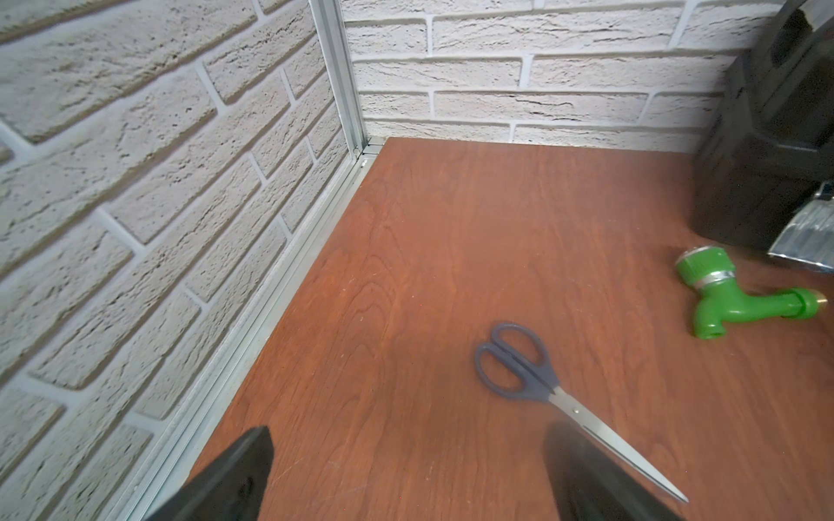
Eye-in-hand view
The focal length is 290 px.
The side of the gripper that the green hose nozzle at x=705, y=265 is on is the right.
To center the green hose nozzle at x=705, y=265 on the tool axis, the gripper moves 28.2 centimeters to the right and 3.6 centimeters down.
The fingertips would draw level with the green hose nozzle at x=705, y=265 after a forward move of 18.8 centimeters.
